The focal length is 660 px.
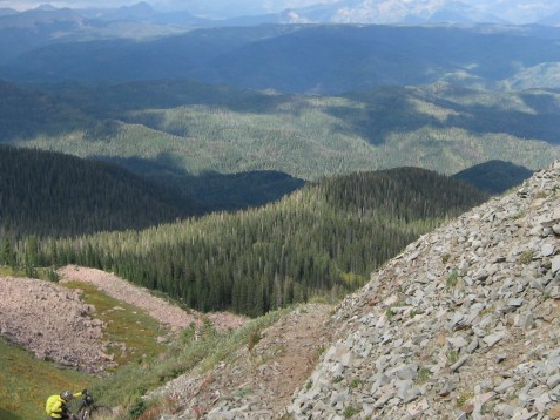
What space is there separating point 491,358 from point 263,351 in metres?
14.3

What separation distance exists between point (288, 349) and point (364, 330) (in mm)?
5689

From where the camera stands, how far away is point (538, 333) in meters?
20.9

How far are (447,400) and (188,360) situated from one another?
81.6 feet

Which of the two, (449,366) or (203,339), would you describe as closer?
(449,366)

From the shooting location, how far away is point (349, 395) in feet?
78.5

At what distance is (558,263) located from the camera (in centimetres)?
2263

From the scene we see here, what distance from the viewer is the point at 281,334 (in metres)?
35.1

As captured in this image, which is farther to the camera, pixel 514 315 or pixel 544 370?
pixel 514 315

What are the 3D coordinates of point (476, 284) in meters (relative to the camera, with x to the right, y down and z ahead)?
(7.67, 2.91, 25.75)

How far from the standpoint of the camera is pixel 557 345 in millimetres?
19652

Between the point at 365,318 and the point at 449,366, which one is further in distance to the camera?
the point at 365,318

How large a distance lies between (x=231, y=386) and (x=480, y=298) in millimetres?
12336

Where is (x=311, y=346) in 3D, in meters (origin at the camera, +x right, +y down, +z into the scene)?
(1.56, 6.69, 32.44)

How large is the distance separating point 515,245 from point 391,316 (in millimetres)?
5889

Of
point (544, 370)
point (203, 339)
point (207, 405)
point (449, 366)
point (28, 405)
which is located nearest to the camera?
point (544, 370)

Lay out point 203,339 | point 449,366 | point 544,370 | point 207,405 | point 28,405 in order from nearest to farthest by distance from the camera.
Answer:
point 544,370 < point 449,366 < point 207,405 < point 203,339 < point 28,405

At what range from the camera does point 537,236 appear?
2571 cm

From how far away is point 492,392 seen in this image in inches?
761

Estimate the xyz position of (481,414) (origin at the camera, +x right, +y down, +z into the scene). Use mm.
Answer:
(5738, 5810, 18828)

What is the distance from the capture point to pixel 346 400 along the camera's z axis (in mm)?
23725

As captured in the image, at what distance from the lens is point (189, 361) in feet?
139

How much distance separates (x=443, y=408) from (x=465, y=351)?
262 cm
